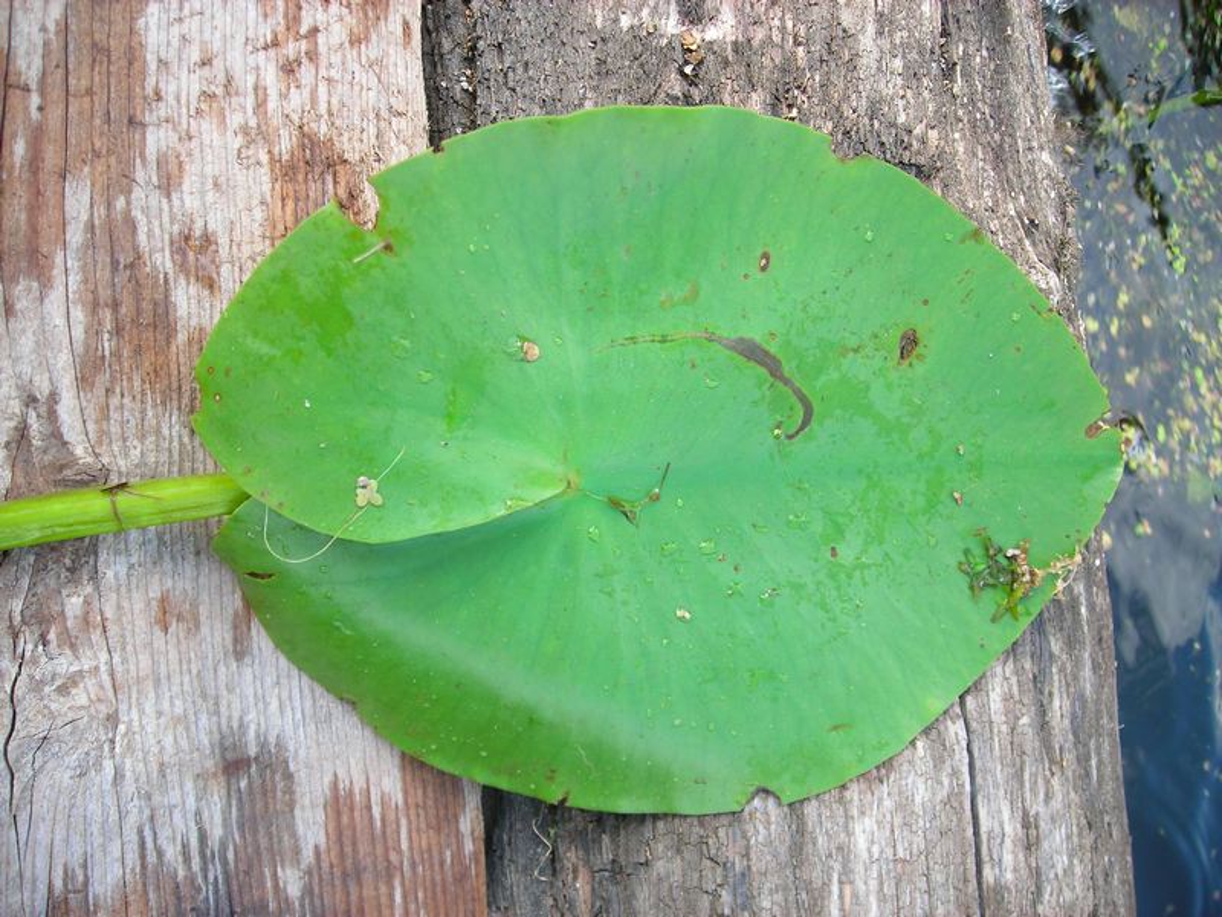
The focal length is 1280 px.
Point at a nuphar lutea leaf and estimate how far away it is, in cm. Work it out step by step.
Location: (646, 453)
Edge pixels: (203, 437), (1112, 468)
Span in the image = sqrt((1112 - 203)^2 + (468 - 437)^2) = 910 px
Physical span: about 24.5 cm
Distance = focal length * physical span / span in the image = 1280 * 24.5 / 910 = 34.5 cm
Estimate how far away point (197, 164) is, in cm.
35.9
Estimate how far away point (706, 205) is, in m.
0.340
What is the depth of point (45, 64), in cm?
34.9
